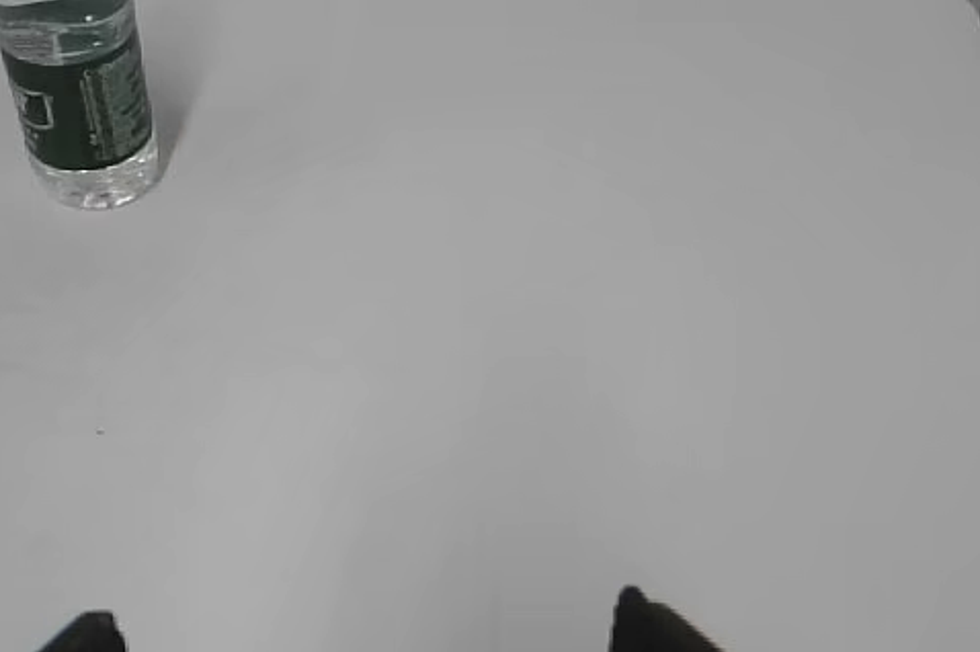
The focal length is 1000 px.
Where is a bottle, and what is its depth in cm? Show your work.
Pixel: (80, 101)
Edge pixels: (15, 110), (146, 87)
Size in pixels = √((146 − 15)² + (110 − 87)²) = 133 px
True size ≈ 5.5 cm
Distance from the camera = focal length × true size / size in pixels = 1000 × 5.5 / 133 = 41.4 cm
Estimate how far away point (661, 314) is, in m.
0.460
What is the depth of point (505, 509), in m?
0.398
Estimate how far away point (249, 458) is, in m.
0.405
